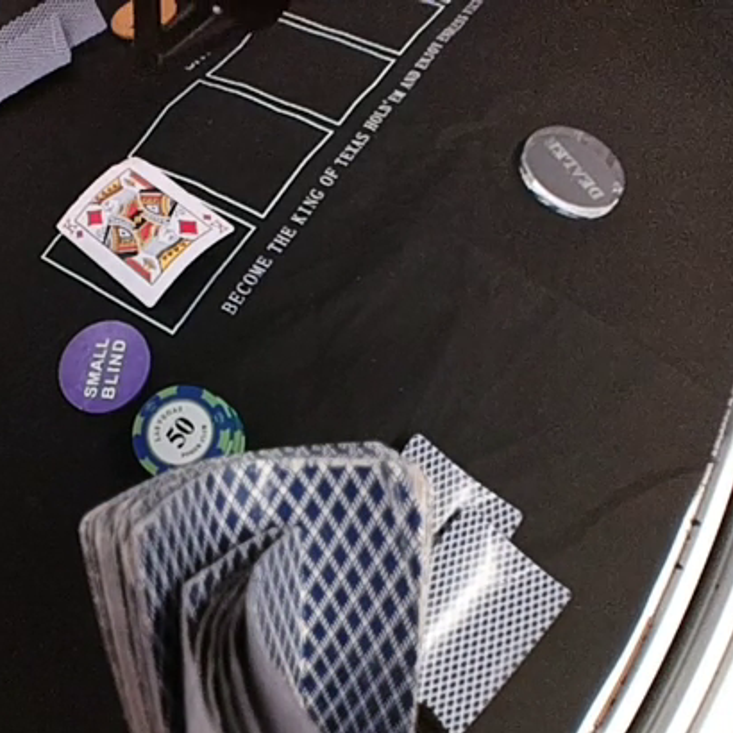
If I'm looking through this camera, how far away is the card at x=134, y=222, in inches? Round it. 12 inches
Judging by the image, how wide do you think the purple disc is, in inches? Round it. 2 inches
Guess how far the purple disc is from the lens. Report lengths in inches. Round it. 11 inches
